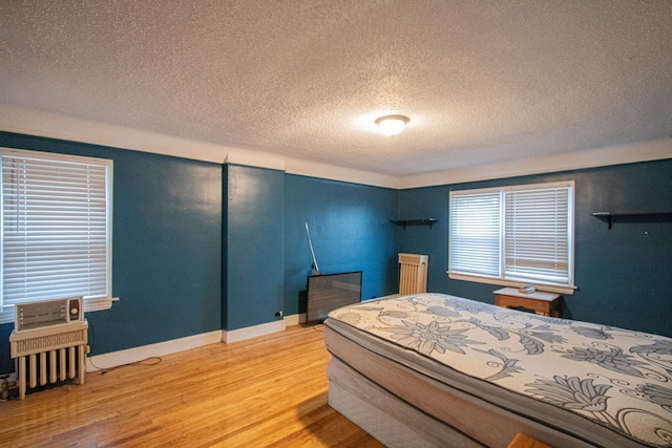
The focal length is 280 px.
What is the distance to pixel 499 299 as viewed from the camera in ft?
12.3

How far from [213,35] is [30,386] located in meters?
3.11

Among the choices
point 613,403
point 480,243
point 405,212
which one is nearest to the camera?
point 613,403

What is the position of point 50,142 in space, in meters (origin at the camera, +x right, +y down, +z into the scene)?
(-2.64, -0.76, 2.63)

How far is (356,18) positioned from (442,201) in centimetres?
413

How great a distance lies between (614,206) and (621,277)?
0.85 meters

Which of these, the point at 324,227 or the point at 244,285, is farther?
the point at 324,227

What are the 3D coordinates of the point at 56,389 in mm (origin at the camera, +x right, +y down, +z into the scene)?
(-2429, 1440, 2465)

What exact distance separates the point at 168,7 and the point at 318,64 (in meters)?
0.80

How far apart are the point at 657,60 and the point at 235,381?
3.84 m

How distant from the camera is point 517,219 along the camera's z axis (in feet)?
13.7

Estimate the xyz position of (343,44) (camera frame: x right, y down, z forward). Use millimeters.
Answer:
(43, -980, 1550)

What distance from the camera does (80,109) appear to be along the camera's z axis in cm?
245

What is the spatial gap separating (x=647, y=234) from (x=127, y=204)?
572cm

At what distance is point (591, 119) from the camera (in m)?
2.56

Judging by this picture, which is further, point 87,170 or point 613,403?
point 87,170

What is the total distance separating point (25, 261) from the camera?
2.53 metres

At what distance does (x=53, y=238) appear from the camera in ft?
8.70

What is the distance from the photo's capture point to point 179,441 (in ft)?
6.15

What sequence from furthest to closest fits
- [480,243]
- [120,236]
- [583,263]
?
[480,243] > [583,263] > [120,236]

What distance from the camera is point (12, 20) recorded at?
4.49ft

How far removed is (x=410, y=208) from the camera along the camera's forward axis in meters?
5.57

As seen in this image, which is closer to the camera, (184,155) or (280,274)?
(184,155)
